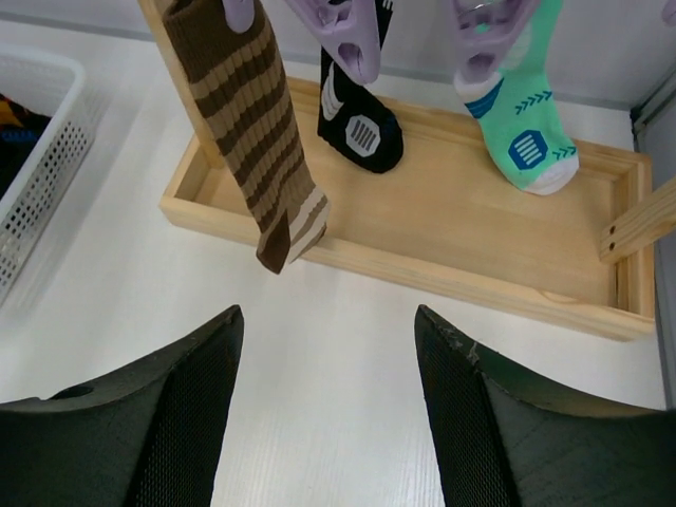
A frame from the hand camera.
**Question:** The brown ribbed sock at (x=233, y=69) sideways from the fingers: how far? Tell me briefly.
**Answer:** About 4.7 cm to the left, I think.

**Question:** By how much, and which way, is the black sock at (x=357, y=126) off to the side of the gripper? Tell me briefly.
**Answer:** Estimate: 3.0 cm to the right.

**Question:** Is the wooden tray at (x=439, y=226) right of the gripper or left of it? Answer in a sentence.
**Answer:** For the wooden tray, it's right.

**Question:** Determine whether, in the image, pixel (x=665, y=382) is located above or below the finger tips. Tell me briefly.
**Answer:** In the image, pixel (x=665, y=382) is below the finger tips.

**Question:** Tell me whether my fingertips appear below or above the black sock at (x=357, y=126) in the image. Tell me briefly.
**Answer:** The fingertips appear below the black sock at (x=357, y=126) in the image.

